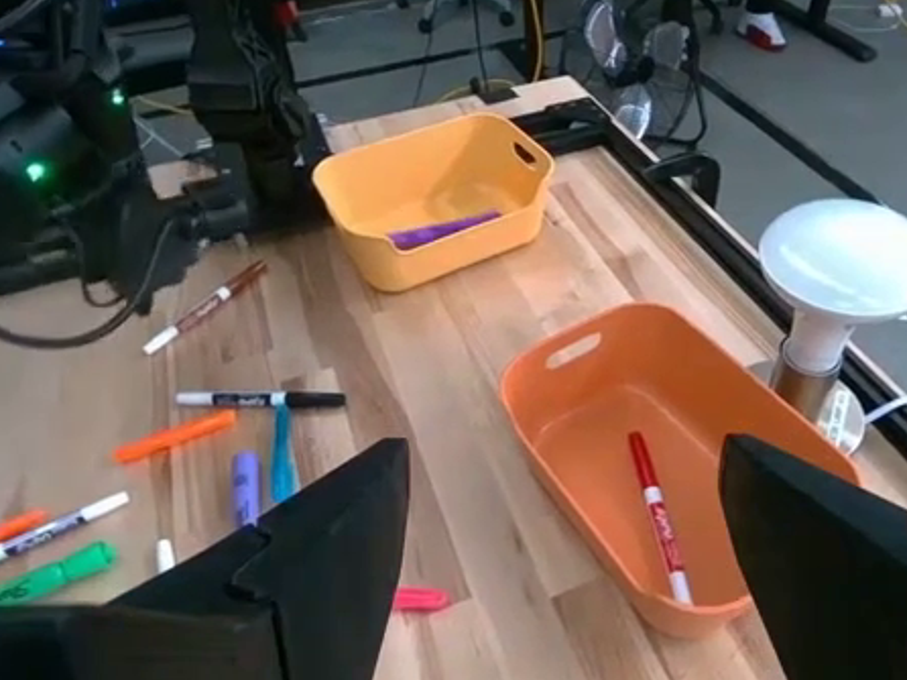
- Camera view: the red marker at (663, 528) left or right of the gripper?
A. left
B. right
- B
- How far ahead along the tool axis is the red marker at (663, 528) from the TCP?
A. 18.7 centimetres
B. 51.5 centimetres
C. 36.7 centimetres
D. 26.2 centimetres
- D
